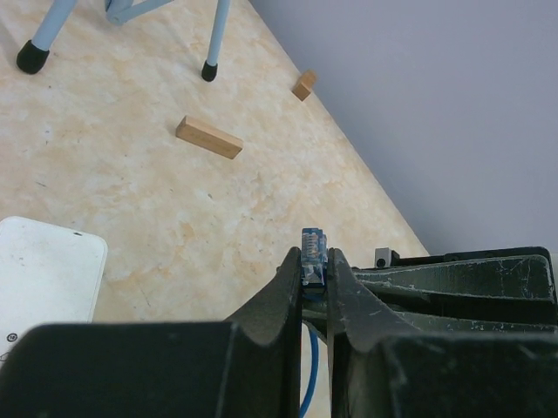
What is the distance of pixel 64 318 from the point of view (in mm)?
263

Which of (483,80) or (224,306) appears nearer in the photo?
(224,306)

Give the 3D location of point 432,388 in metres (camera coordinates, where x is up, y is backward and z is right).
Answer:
(-0.016, -0.031, 0.013)

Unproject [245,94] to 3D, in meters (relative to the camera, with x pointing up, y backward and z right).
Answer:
(0.173, -0.577, -0.049)

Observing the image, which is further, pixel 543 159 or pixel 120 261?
pixel 543 159

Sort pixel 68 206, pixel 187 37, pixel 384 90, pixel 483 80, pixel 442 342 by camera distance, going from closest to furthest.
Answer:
pixel 442 342 < pixel 68 206 < pixel 187 37 < pixel 483 80 < pixel 384 90

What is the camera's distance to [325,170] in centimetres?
60.8

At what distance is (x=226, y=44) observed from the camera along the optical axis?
0.62 meters

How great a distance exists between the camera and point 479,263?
6.44 inches

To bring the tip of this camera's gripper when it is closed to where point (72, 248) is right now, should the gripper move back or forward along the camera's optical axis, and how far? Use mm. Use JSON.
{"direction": "forward", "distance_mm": 141}

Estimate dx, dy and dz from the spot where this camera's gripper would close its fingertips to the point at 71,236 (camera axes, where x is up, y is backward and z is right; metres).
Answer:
(-0.001, -0.145, -0.168)

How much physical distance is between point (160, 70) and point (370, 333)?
0.49m

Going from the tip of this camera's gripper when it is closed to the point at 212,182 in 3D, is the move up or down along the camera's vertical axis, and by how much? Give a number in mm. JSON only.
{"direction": "up", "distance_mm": 50}

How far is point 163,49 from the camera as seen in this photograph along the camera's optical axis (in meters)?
0.51

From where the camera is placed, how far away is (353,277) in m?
0.11

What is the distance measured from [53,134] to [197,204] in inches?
5.57

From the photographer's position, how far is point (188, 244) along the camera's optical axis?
1.244ft

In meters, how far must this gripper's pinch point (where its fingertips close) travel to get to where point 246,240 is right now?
0.28

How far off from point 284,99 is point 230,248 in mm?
334

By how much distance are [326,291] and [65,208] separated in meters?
0.28

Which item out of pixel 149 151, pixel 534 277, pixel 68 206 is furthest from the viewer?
pixel 149 151

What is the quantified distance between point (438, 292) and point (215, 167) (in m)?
0.34

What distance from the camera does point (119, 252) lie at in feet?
1.09

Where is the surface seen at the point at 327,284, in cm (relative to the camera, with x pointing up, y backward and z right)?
(-2.4, -12.0, 1.6)

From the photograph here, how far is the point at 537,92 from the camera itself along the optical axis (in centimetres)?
56.6

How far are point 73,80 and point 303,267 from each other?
37.0 centimetres

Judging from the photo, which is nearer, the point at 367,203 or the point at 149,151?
the point at 149,151
